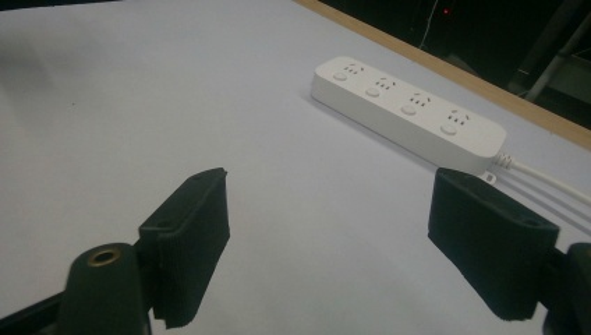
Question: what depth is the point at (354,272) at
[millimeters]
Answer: About 209mm.

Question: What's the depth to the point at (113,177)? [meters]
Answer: It's about 0.241m away.

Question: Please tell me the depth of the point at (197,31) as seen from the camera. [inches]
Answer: Depth: 17.7in.

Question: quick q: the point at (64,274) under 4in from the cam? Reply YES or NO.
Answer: NO

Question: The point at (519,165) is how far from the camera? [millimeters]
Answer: 282mm or so.

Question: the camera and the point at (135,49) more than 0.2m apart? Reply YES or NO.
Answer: YES

